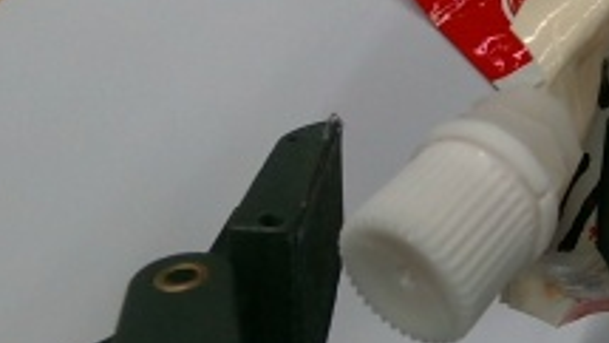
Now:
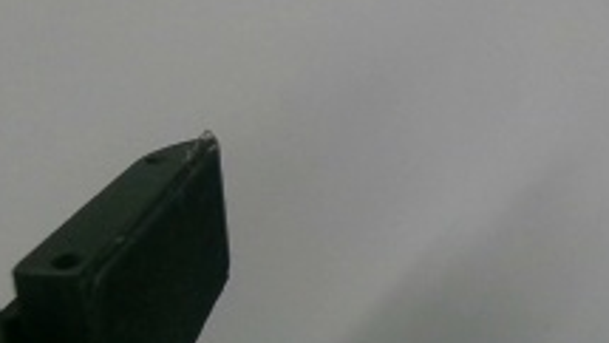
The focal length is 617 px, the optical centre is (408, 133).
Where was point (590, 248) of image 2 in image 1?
out of view
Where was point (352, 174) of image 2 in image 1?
out of view
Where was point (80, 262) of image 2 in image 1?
on the gripper
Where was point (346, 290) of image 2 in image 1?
out of view
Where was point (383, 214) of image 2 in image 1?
out of view
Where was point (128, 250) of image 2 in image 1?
on the gripper
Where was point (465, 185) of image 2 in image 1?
out of view
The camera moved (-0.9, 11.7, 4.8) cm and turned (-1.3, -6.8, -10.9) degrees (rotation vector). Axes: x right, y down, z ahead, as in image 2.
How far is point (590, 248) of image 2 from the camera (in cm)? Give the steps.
In image 1: out of view, so can't triangulate
Depth ~ 15.0 cm
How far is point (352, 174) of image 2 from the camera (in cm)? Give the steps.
In image 1: out of view, so can't triangulate
Depth ~ 16.8 cm
